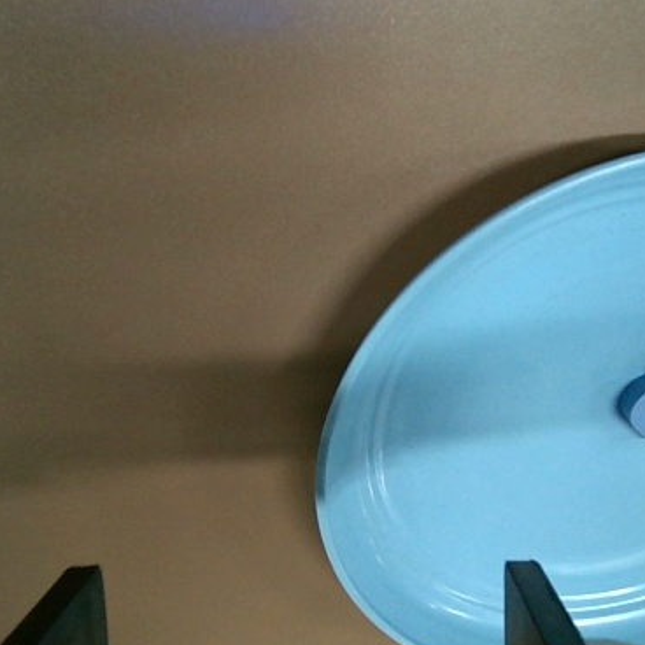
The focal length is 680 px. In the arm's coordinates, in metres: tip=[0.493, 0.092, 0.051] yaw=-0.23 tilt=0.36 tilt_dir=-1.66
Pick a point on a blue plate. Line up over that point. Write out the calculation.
Blue plate: pixel (488, 430)
Where the gripper would land: (304, 435)
Offset right in the image ≈ 0.057 m
Offset up in the image ≈ 0.002 m
Image right, in the arm's axes = (cos(yaw), sin(yaw)) = (cos(-0.23), sin(-0.23)) = (0.974, -0.228)
Image up, in the arm's axes = (-sin(yaw), cos(yaw)) = (0.228, 0.974)
Move = offset right × image right + offset up × image up = 0.057 × (0.974, -0.228) + 0.002 × (0.228, 0.974) = (0.056, -0.011) m
Target = tip + move = (0.493, 0.092) + (0.056, -0.011) = (0.549, 0.081) m
Length of the move = √(0.056² + (-0.011)²) = 0.057 m
Lined up before the move (within 0.02 m)? 0.057 ≥ 0.02, so no
